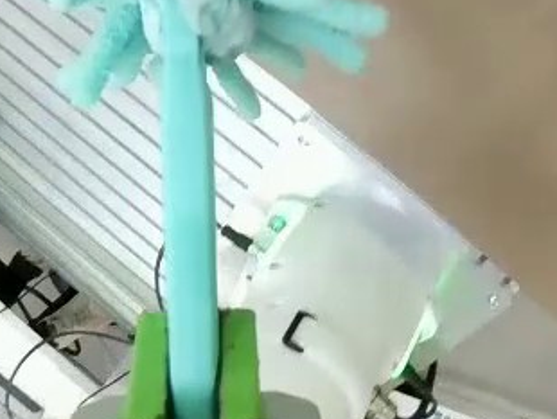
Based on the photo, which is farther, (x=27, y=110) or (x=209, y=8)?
(x=27, y=110)

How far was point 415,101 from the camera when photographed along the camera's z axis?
0.335m

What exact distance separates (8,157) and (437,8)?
0.573 m

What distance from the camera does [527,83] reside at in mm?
304

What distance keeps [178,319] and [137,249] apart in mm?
609

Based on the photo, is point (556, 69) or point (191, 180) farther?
point (556, 69)

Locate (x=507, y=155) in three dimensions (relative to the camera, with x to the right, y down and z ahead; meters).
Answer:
(0.122, -0.028, 0.328)

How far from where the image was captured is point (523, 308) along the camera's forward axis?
1381 mm

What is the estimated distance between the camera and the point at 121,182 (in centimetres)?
66.2

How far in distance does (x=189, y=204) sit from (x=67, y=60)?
0.545 m

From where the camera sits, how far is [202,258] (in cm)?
11.4

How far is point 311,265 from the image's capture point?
0.480m

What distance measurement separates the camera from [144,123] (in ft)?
2.008

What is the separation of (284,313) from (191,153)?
0.338m

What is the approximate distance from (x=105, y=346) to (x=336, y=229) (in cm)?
41.2

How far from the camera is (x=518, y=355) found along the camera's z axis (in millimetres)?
1449

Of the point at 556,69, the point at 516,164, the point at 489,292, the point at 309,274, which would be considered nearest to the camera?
the point at 556,69

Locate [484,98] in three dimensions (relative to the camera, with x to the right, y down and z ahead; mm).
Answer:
(106, -55, 317)

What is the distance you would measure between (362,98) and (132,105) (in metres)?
0.323

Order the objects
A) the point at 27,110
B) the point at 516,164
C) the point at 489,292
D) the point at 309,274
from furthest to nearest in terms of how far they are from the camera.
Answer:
the point at 27,110, the point at 489,292, the point at 309,274, the point at 516,164

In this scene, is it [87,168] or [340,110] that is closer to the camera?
[340,110]

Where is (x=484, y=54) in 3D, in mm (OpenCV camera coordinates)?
(104, -75, 306)

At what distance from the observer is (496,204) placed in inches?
13.62
